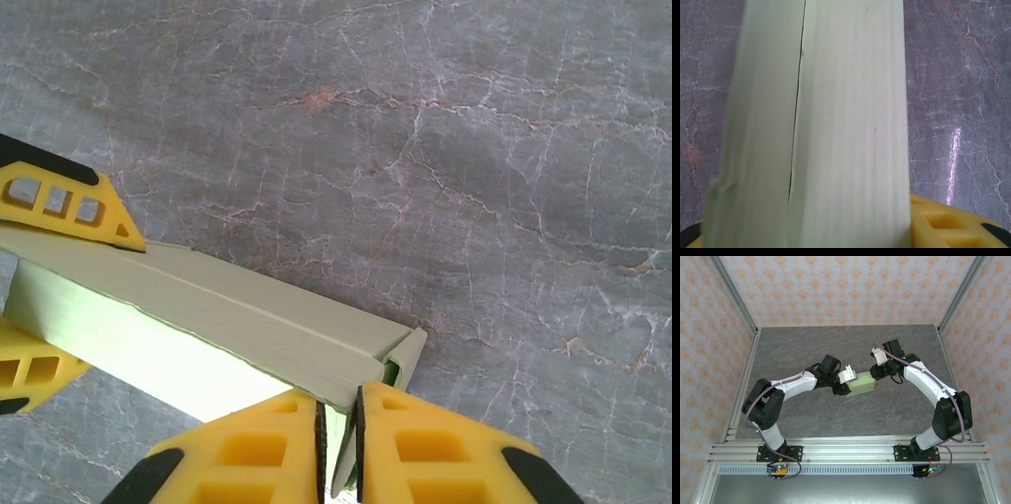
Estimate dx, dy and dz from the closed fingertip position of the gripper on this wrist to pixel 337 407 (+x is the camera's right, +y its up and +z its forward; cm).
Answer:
(-0.1, 0.3, -1.2)

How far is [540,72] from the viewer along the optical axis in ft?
0.72

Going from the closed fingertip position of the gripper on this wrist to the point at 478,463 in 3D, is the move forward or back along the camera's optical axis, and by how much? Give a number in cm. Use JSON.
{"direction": "back", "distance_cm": 3.4}

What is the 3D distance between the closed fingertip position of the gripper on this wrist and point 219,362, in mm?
30

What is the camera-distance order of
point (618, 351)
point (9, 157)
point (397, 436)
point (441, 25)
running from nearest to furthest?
1. point (397, 436)
2. point (9, 157)
3. point (618, 351)
4. point (441, 25)

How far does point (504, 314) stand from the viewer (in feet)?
0.70

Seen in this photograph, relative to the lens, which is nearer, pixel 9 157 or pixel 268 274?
pixel 9 157

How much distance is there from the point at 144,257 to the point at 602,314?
212mm

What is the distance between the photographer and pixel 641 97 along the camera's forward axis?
0.680 feet

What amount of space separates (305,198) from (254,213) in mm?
33

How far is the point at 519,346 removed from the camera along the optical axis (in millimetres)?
209

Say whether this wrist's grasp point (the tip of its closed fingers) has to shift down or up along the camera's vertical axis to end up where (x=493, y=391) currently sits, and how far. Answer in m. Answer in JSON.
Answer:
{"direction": "down", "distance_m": 0.039}

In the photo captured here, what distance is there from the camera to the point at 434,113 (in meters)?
0.23

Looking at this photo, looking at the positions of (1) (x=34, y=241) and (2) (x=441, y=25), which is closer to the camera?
(1) (x=34, y=241)

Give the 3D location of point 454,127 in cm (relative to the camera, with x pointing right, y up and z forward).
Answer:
(6.3, 6.7, 22.7)

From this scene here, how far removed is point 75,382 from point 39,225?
0.557 ft

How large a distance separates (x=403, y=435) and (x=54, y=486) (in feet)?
0.98

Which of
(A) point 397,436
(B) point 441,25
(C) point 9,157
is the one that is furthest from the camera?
(B) point 441,25

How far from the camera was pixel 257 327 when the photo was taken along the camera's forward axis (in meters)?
0.11

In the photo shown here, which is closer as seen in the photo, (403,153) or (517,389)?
(517,389)

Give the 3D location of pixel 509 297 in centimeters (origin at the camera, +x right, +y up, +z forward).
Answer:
(8.8, -2.5, 21.2)

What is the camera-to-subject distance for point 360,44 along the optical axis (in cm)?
24.4

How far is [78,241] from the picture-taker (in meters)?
0.15

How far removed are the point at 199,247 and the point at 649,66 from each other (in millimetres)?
267

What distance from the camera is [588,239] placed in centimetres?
20.6

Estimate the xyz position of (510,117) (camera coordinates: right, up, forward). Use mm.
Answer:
(92, 71, 221)
